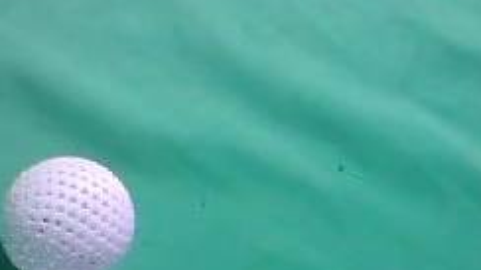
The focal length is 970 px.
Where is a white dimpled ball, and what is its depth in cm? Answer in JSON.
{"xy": [68, 235], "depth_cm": 27.7}
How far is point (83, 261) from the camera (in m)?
0.281
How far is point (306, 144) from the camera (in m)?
0.350
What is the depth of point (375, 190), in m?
0.350
